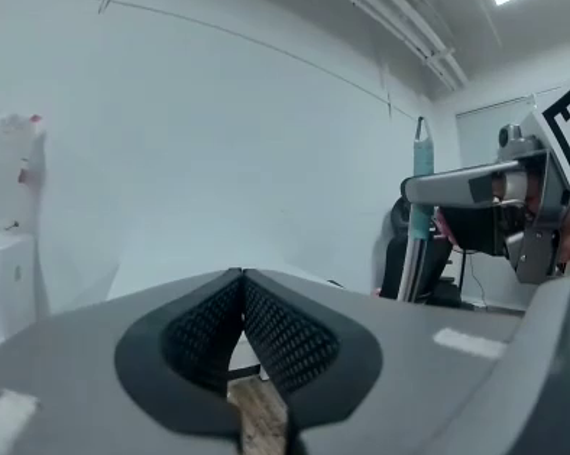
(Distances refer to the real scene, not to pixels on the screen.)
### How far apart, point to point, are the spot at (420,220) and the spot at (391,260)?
Roughly 0.88 meters.

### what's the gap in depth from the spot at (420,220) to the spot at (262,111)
0.90 meters, approximately.

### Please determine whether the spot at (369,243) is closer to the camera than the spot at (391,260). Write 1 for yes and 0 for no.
0

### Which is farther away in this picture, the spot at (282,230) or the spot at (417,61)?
I think the spot at (417,61).

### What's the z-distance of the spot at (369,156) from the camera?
The depth is 1.65 meters.

